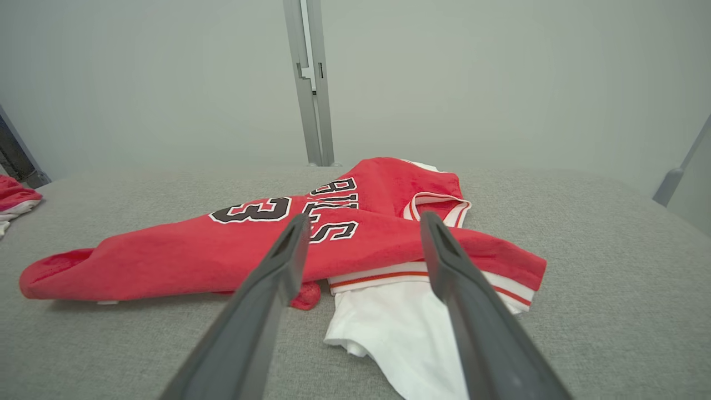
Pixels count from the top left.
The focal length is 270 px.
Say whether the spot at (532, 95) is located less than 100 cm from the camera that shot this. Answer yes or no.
yes

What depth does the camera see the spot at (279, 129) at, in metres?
0.744

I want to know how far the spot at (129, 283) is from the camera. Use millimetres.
218

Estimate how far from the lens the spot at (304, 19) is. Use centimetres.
61.1

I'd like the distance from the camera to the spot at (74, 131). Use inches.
31.7

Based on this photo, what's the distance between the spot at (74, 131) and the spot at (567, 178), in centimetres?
126.3

